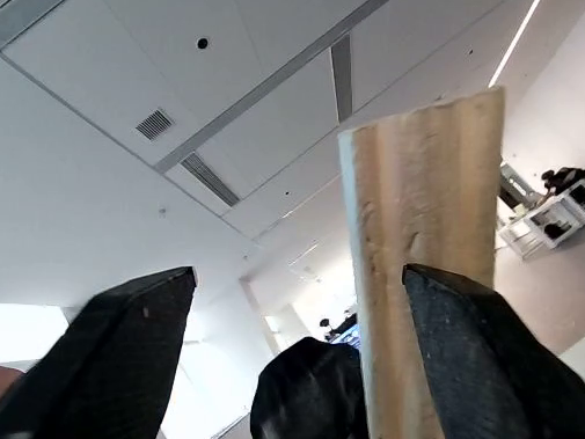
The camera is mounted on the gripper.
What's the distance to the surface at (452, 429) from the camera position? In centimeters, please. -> 6.9 centimeters
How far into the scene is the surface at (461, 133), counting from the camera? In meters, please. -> 0.105 meters
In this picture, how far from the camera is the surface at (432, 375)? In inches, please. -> 3.1 inches
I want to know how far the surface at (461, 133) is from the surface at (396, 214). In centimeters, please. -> 2.8 centimeters
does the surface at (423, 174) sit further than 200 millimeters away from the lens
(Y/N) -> N
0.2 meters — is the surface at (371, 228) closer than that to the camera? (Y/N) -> Y
